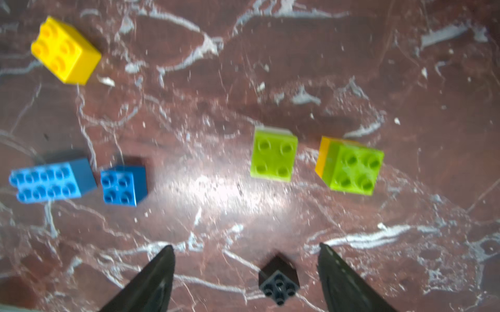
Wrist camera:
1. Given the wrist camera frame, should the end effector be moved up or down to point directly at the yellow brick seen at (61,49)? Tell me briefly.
Looks like up.
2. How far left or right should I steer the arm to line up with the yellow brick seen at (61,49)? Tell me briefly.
153 millimeters to the left, more or less.
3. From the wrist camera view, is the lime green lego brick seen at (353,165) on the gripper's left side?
no
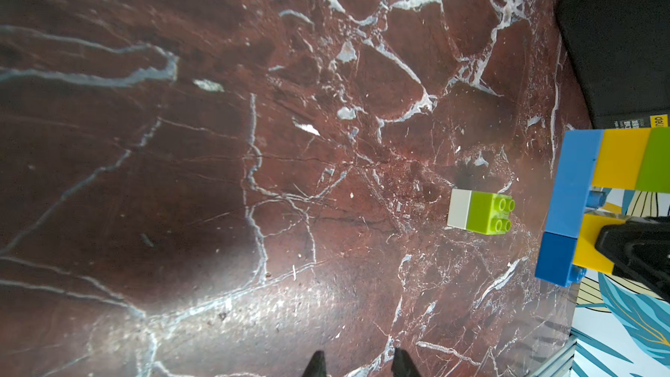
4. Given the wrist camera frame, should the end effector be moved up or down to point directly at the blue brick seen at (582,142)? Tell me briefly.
Looks like up.
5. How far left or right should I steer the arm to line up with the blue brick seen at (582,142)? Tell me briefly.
145 millimeters to the right, more or less.
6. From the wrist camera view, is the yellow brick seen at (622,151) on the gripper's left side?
no
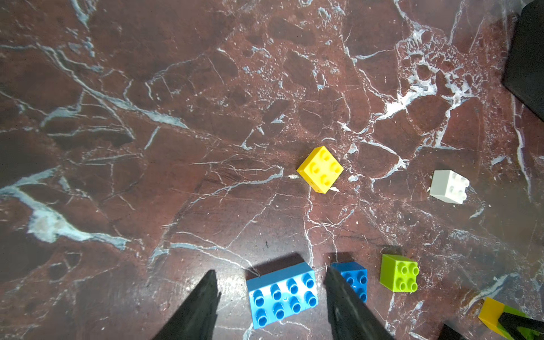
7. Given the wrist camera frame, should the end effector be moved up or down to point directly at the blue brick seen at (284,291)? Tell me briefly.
Looks like down.
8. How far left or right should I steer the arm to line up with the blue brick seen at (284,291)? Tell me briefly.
12 millimeters to the right, more or less.
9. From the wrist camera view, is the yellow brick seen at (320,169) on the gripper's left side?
no
